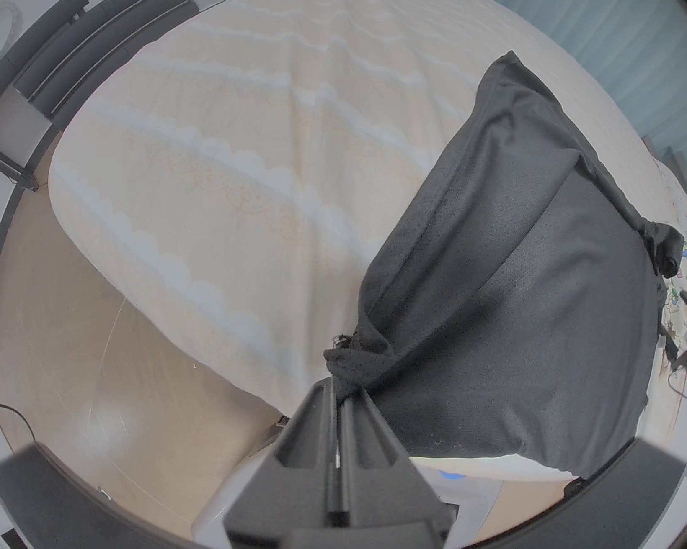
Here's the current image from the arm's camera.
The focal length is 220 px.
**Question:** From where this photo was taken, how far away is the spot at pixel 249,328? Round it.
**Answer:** It's 10 cm away.

